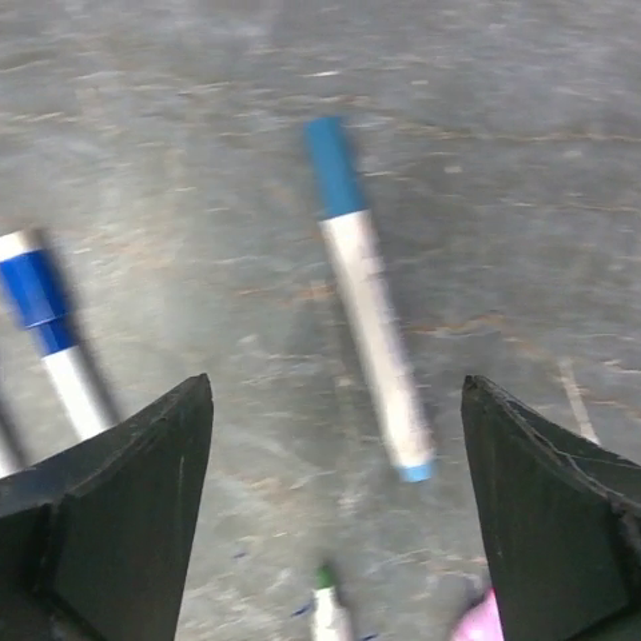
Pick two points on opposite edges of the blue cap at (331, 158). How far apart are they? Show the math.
True size ≈ 3.1 cm
Edge pixels: (321, 118), (345, 214)
Apparent size = √((345 - 321)² + (214 - 118)²) = 99 px
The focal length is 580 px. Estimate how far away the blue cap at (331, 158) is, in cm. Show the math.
Depth = focal length · true size / apparent size = 580 · 3.1 / 99 = 18.2 cm
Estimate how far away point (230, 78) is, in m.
0.182
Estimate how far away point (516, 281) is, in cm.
19.4
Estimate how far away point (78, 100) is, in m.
0.183
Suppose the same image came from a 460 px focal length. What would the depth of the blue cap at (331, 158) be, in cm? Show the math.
Depth = focal length · true size / apparent size = 460 · 3.1 / 99 = 14.4 cm
